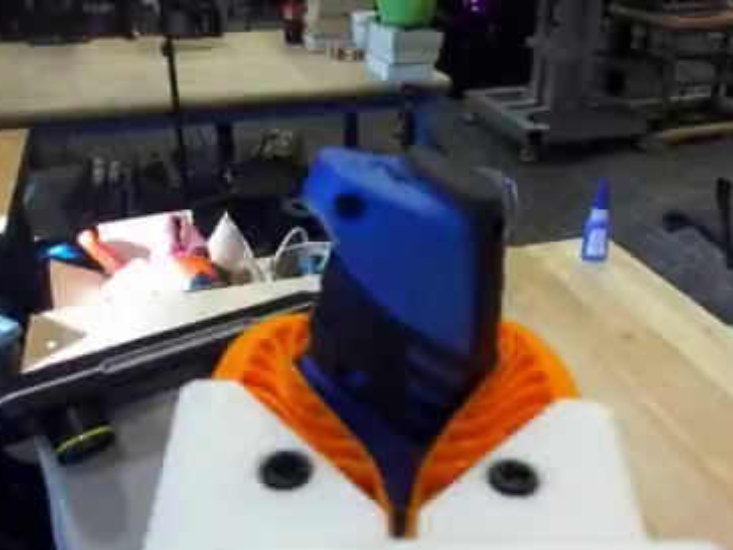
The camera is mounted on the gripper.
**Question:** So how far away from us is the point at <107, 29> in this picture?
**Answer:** The camera is 2.76 m from the point at <107, 29>.

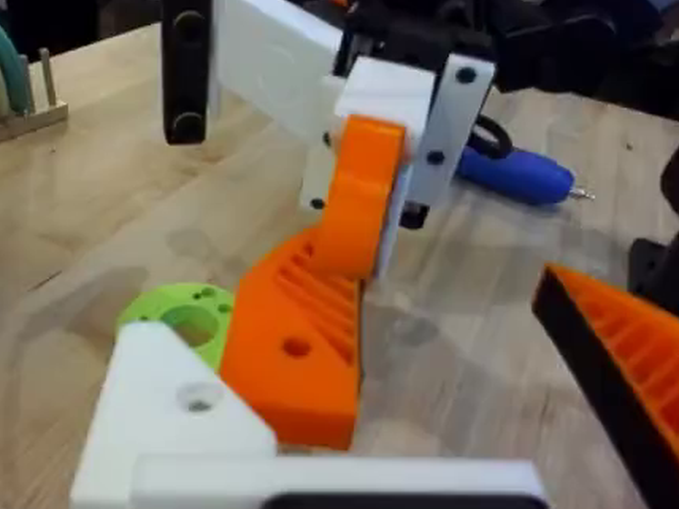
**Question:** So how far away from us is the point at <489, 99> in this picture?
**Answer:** The camera is 0.83 m from the point at <489, 99>.

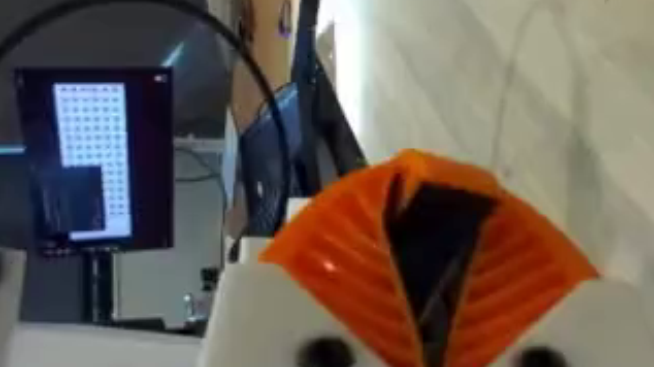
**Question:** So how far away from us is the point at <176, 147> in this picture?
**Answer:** The camera is 2.13 m from the point at <176, 147>.

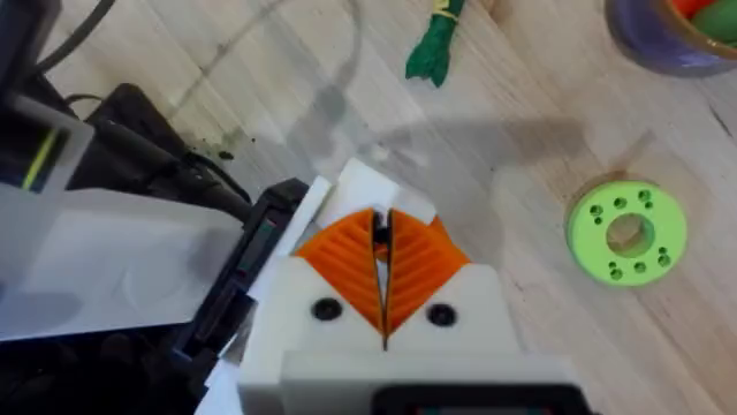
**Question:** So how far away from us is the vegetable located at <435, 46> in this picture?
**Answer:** The camera is 0.34 m from the vegetable located at <435, 46>.

